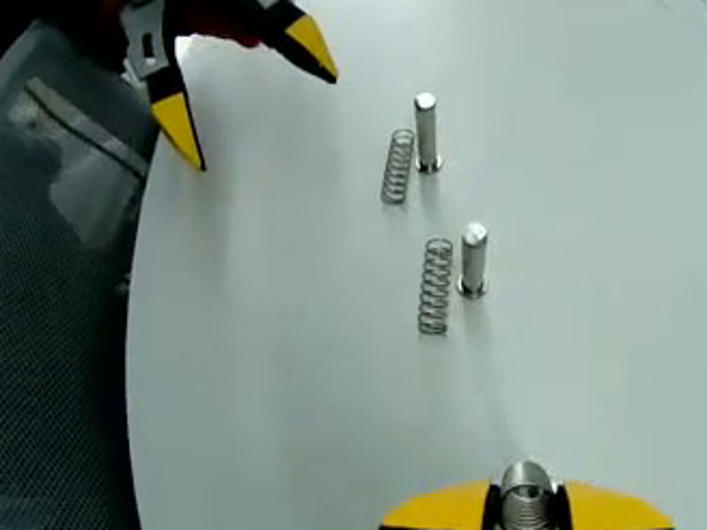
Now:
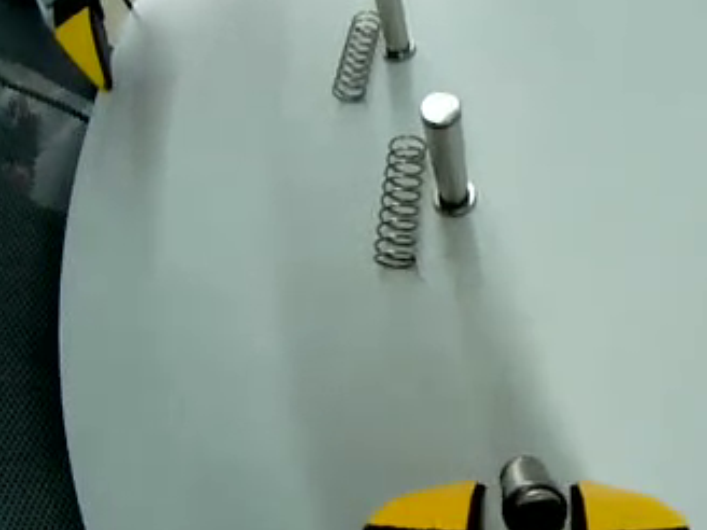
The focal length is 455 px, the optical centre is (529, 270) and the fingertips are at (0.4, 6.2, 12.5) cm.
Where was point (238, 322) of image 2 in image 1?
[307, 368]
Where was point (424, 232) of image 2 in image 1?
[451, 310]
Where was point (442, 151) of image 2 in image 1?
[469, 260]
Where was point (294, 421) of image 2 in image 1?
[349, 445]
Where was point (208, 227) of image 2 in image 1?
[278, 292]
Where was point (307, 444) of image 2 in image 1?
[358, 464]
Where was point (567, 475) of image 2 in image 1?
[560, 478]
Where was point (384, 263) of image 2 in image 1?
[424, 331]
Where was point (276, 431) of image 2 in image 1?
[334, 454]
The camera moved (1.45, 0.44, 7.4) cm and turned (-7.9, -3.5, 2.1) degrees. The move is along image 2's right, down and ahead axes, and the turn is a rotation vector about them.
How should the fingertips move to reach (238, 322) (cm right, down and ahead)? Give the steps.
Match in image 1: (307, 368)
Lens distortion: too large to triangulate
Depth ≈ 15.6 cm
Right of the camera ≈ -11.8 cm
Down from the camera ≈ 2.1 cm
Offset = (right, down, depth) − fingertips = (-11.8, 2.1, 15.6) − (0.4, 6.2, 12.5) = (-12.2, -4.1, 3.1) cm
Is that point where the fingertips would close? no
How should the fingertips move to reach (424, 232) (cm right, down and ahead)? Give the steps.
Match in image 1: (451, 310)
Lens distortion: small
Corrected for the turn = (451, 310) rotated by (7.9, 3.5, -2.1) degrees = (480, 249)
Parallax in x = 480 − 424 = 56 px
Pixels from centre = 480 − 529 = -49 px
Depth = (focal length × move right − pixels from centre × move ahead) / parallax = (455 × 1.45 − (-49) × 7.4) / 56 = (659.75 − (-362.6)) / 56 = 1022.35 / 56 = 18.3 cm
Right of the camera = (x − centre x) × depth / focal length = (424 − 529) × 18.3 / 455 = -4.2 cm
Down from the camera = (y − centre y) × depth / focal length = (232 − 270) × 18.3 / 455 = -1.5 cm
Offset = (right, down, depth) − fingertips = (-4.2, -1.5, 18.3) − (0.4, 6.2, 12.5) = (-4.6, -7.7, 5.8) cm
Is that point where the fingertips would close? no
